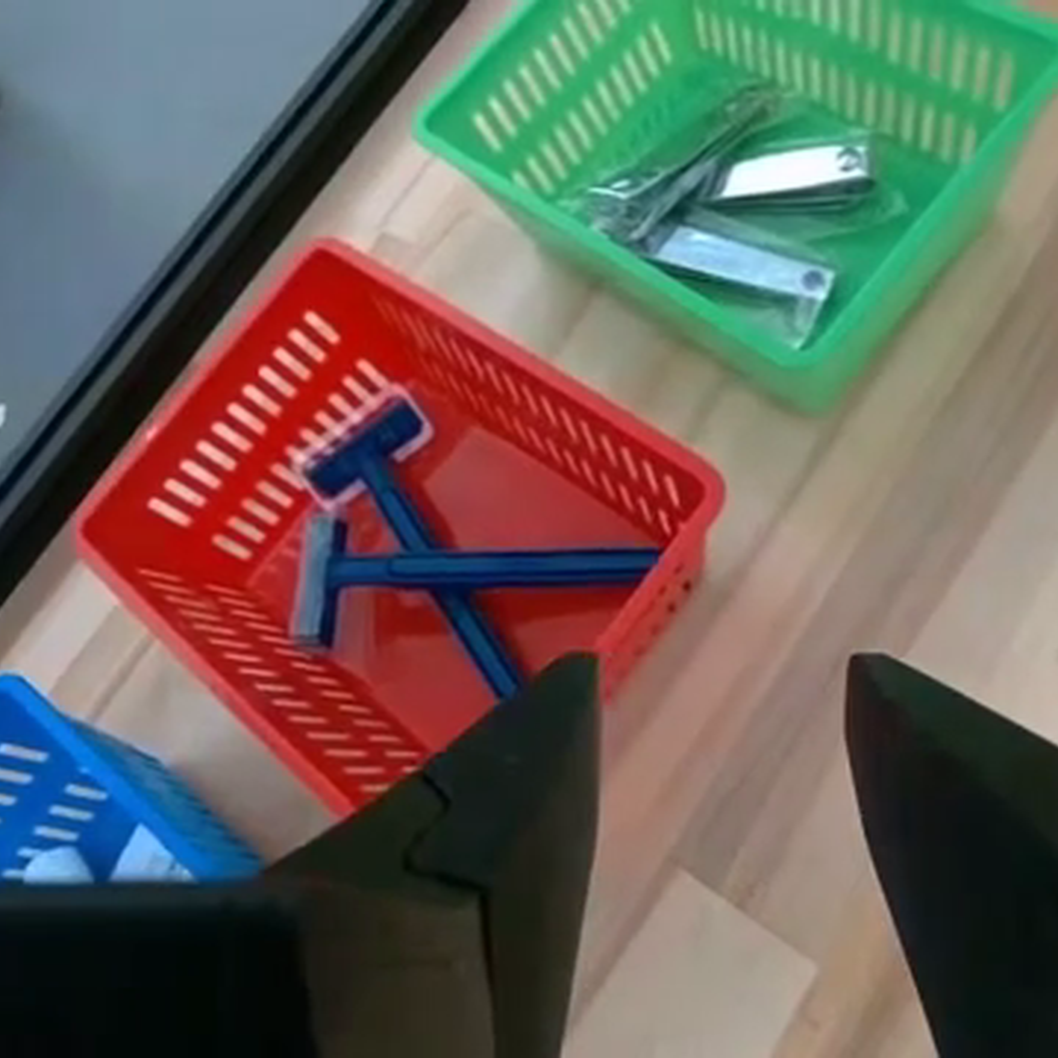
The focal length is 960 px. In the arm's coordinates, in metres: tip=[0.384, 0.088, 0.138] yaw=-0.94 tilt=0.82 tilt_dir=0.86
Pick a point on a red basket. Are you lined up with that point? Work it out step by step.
Red basket: pixel (198, 545)
Spot straight below the gripper: (825, 855)
Offset right in the picture ≈ -0.178 m
Offset up in the picture ≈ 0.092 m
Picture right, in the arm's axes = (cos(yaw), sin(yaw)) = (cos(-0.94), sin(-0.94)) = (0.590, -0.808)
Picture up, in the arm's axes = (-sin(yaw), cos(yaw)) = (0.808, 0.590)
Move = offset right × picture right + offset up × picture up = -0.178 × (0.590, -0.808) + 0.092 × (0.808, 0.590) = (-0.031, 0.198) m
Target = tip + move = (0.384, 0.088) + (-0.031, 0.198) = (0.353, 0.286) m
Length of the move = √((-0.031)² + 0.198²) = 0.200 m
Lined up (within 0.02 m)? 0.200 ≥ 0.02, so no
